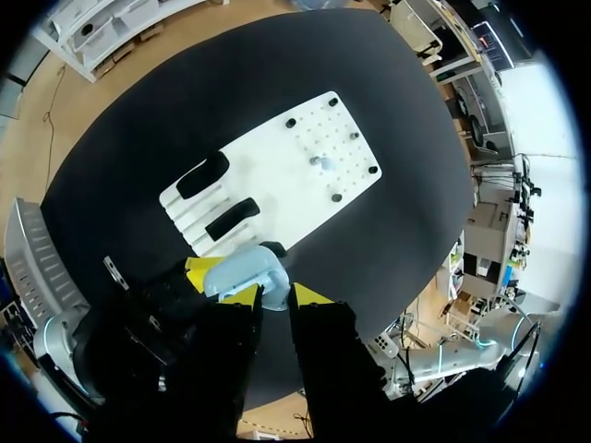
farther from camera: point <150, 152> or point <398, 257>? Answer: point <398, 257>
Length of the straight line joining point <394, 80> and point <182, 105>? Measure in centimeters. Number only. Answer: 40.3
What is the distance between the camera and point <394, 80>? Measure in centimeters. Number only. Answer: 28.8
